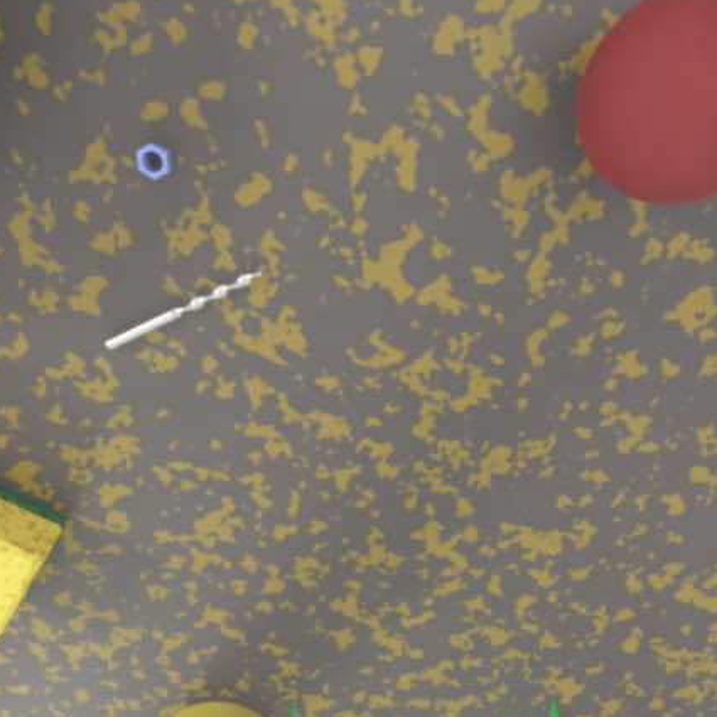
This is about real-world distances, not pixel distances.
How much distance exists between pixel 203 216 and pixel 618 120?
0.135 metres

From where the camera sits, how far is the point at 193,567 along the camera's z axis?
285 millimetres

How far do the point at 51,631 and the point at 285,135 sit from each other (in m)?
0.261

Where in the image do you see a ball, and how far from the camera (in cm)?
[689,91], 15.2 cm

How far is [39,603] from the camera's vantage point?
29.5 centimetres

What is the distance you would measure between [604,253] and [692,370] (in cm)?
6.4

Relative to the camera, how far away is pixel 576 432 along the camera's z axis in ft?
0.834

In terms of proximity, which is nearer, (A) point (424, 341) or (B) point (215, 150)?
(B) point (215, 150)

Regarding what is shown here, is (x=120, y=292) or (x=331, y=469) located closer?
(x=120, y=292)

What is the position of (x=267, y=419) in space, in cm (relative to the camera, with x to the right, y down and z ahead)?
(-3.7, 2.5, 25.3)

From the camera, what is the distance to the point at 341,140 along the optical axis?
0.210m

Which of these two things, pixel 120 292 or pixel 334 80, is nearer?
pixel 334 80

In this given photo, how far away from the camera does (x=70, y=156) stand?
0.213 meters

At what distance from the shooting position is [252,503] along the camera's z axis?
0.270m

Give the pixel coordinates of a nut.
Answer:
(147, 167)

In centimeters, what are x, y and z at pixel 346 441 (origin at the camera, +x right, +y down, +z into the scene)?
(-0.5, 3.5, 25.7)

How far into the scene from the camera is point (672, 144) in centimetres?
15.9

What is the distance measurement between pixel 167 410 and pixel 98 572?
0.097 meters

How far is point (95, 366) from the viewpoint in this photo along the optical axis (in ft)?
0.801
